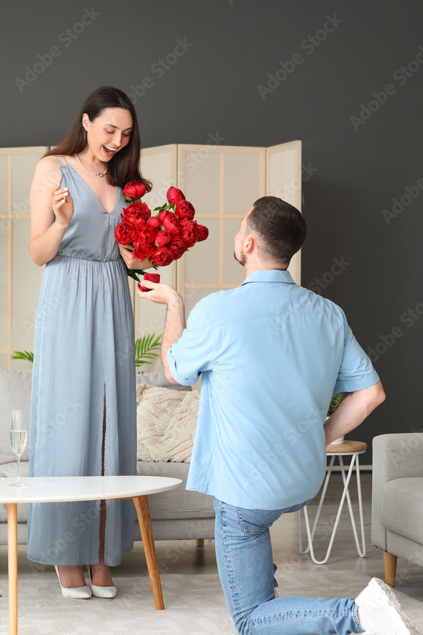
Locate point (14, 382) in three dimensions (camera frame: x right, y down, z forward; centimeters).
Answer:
(-95, 31, 370)

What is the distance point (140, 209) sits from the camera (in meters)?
2.69

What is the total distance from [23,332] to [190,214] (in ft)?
11.1

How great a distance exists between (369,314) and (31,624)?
4.24m

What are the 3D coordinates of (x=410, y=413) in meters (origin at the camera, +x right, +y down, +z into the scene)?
(1.62, 0.78, 6.23)

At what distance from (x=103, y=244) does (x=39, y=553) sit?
44.8 inches

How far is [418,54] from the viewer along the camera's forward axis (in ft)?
20.9

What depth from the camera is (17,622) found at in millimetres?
2469

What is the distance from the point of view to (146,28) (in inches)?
238

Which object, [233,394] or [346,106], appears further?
[346,106]

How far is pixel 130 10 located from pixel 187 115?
3.02 feet

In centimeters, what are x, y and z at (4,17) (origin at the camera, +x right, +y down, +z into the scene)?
(-159, -229, 593)

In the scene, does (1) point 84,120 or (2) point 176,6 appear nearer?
(1) point 84,120

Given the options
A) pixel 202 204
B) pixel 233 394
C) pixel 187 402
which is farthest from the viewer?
pixel 202 204

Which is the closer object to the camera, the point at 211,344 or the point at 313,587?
the point at 211,344

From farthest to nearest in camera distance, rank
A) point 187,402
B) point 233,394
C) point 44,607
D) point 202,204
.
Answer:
point 202,204 > point 187,402 > point 44,607 > point 233,394

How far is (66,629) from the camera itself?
2.52 metres

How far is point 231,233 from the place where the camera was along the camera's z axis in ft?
18.5

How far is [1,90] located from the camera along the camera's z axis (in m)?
5.93

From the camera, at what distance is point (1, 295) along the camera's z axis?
18.8 feet

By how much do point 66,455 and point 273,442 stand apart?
929mm

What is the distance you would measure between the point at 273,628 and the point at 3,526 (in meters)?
1.38

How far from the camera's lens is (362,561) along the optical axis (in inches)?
138
